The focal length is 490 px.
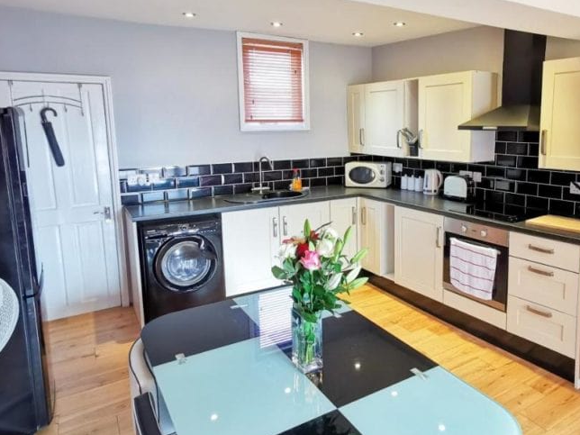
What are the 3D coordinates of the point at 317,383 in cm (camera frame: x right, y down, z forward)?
(9, 55, 160)

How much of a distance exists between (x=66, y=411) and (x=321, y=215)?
2.47 m

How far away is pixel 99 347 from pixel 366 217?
2476 mm

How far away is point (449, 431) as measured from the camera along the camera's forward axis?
4.28 ft

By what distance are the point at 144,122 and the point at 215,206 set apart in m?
0.96

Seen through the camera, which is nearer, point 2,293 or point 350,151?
point 2,293

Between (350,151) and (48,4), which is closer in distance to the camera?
(48,4)

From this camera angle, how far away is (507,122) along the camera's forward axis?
10.9 ft

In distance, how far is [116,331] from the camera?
396 centimetres

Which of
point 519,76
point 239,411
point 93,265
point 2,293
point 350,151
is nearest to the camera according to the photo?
point 239,411

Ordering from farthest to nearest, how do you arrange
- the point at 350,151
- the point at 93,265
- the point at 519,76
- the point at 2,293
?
the point at 350,151 > the point at 93,265 > the point at 519,76 > the point at 2,293

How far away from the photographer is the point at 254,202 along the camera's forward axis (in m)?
4.24

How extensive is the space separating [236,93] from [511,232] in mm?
2760

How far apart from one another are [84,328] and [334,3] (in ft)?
10.2

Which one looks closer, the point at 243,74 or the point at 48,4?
the point at 48,4

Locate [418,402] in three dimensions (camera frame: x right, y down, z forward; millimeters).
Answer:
(397, 571, 1453)

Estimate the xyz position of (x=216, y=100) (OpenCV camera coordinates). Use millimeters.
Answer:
(-641, -1046, 4573)

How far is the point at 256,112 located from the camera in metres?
4.73

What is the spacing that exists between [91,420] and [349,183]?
3168 millimetres

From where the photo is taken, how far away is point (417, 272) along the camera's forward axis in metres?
4.01

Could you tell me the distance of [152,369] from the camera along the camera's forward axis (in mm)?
1772

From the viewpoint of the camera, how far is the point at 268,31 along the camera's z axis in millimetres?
4485

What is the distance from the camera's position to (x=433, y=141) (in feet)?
13.4
